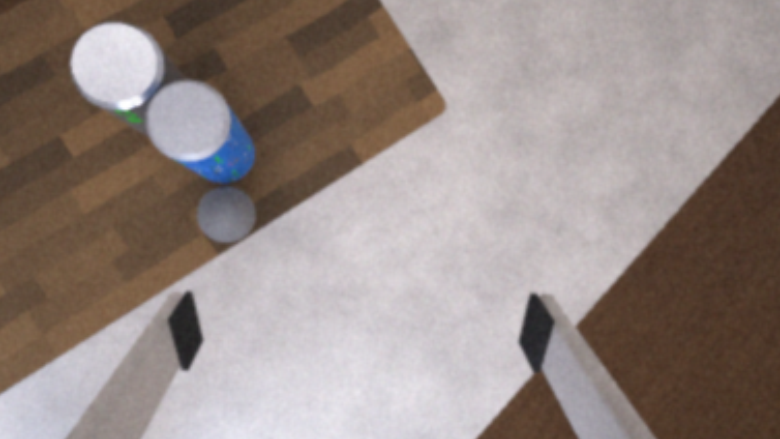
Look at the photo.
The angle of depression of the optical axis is 79 degrees.
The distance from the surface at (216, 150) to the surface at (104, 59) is 0.119m.
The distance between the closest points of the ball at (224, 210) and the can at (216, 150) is 0.008m.
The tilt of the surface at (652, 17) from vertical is 90 degrees.
